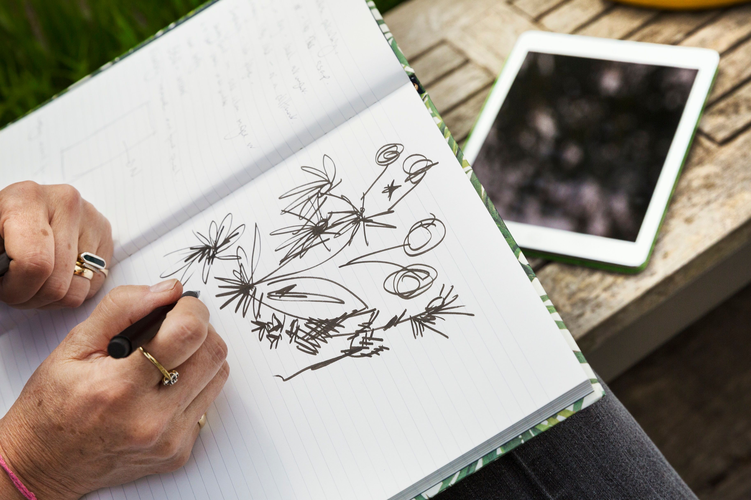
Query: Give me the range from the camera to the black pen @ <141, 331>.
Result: 15.4 in
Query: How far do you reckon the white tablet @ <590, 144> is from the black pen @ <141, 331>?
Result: 13.8 in
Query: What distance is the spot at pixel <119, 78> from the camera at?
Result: 20.8 in
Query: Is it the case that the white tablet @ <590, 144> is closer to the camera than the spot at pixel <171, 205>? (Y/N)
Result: N
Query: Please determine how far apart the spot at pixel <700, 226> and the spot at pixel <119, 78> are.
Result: 16.4 in
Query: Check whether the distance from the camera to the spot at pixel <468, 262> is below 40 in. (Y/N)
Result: Y
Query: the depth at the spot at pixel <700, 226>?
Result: 21.4 in
